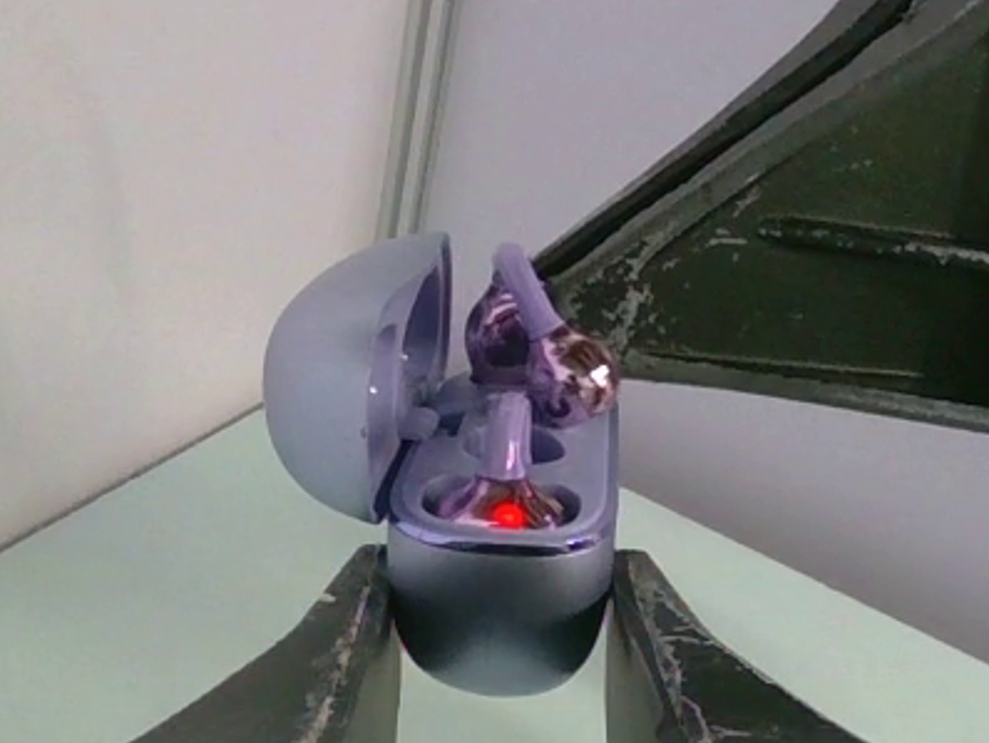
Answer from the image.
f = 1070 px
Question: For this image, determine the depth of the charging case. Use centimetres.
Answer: 11.9

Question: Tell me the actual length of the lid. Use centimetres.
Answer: 3.3

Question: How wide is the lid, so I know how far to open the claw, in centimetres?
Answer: 2.2

